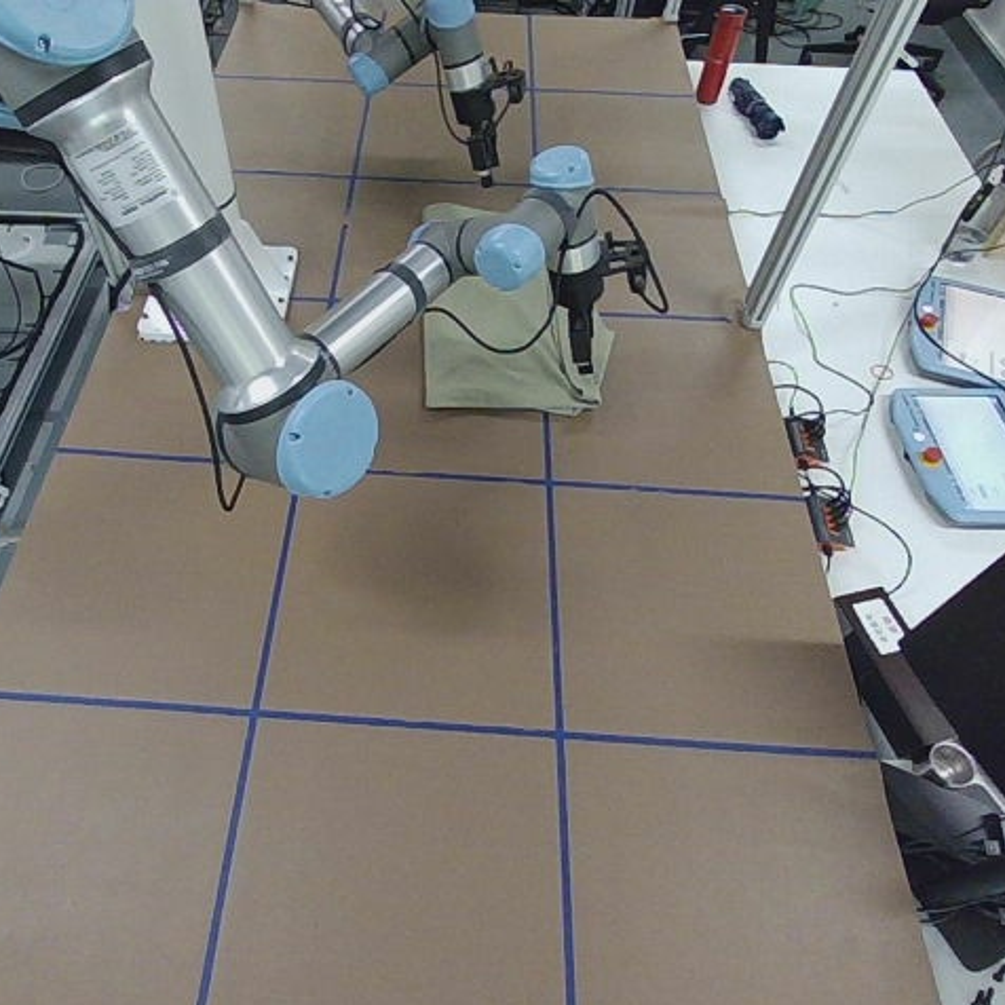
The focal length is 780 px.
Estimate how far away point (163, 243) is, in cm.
64.6
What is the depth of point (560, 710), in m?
1.03
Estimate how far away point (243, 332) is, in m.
0.70
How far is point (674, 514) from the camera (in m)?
1.21
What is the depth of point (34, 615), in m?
1.10
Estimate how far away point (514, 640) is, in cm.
108.3
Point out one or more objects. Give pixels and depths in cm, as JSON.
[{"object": "red cardboard tube", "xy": [727, 34], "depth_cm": 195.9}, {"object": "folded navy umbrella", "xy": [754, 106], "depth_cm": 202.8}, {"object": "aluminium frame post", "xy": [889, 34], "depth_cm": 102.0}, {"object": "orange black connector block", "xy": [805, 431], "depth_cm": 138.1}, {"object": "black power adapter", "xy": [873, 623], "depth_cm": 113.7}]
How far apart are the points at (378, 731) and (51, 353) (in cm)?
197.2
